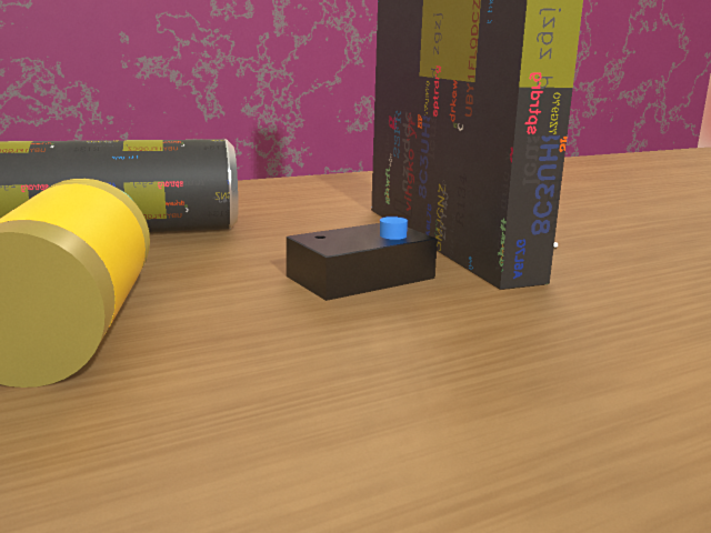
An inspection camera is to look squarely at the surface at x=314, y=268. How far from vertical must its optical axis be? 90°.
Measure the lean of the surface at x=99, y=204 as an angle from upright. 57°.
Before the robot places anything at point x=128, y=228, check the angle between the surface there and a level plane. 63°.
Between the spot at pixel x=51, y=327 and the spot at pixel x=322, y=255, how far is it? 118 millimetres.
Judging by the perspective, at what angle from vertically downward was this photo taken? 72°.
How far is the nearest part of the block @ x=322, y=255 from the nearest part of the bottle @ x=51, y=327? 63 millimetres.
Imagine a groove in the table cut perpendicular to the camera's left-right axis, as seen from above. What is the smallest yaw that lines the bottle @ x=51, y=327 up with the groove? 7°.
